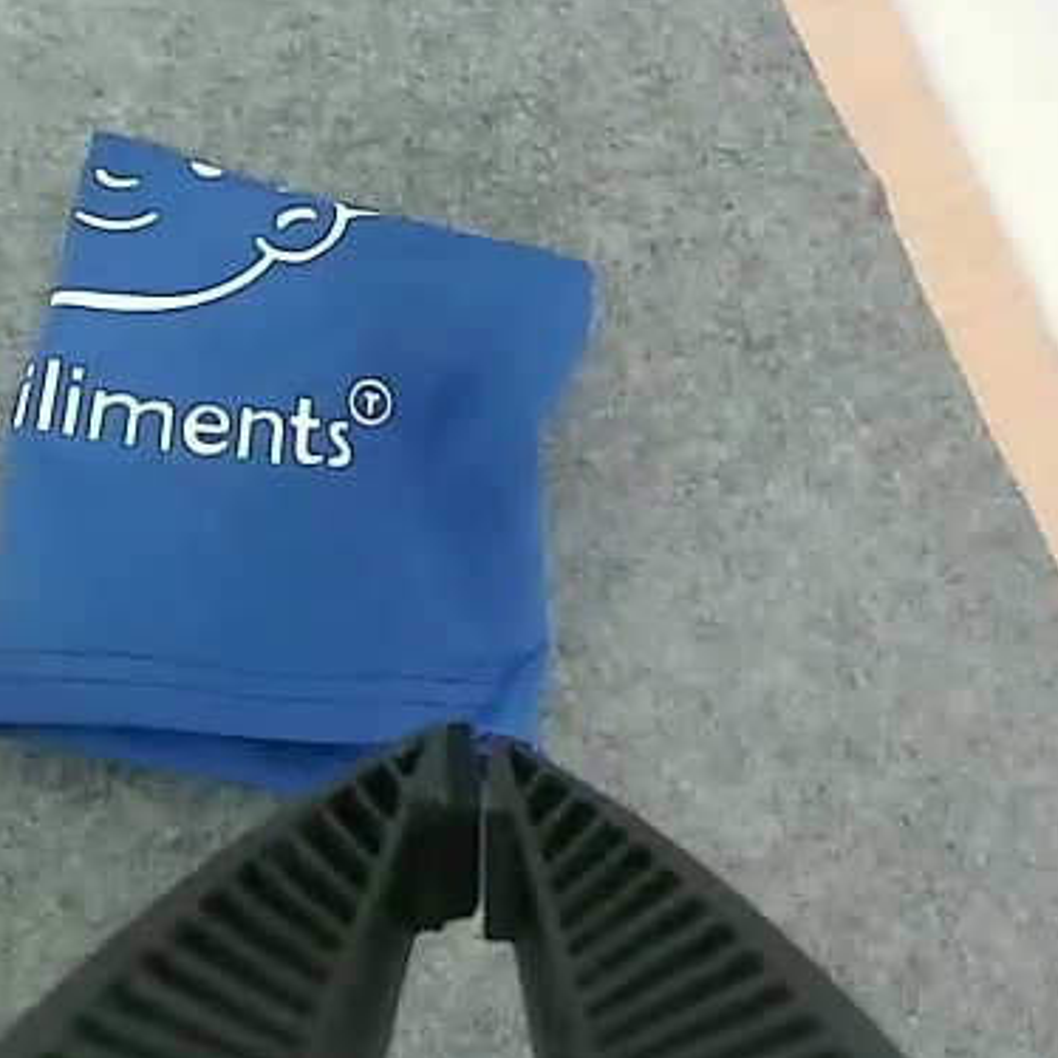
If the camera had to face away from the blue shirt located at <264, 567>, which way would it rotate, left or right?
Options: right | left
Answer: right
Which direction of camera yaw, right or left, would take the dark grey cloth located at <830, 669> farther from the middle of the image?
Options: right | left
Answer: left
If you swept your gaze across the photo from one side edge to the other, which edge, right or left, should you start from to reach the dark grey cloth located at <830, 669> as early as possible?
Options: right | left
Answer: right
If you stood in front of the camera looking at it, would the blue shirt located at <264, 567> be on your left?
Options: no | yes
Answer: no
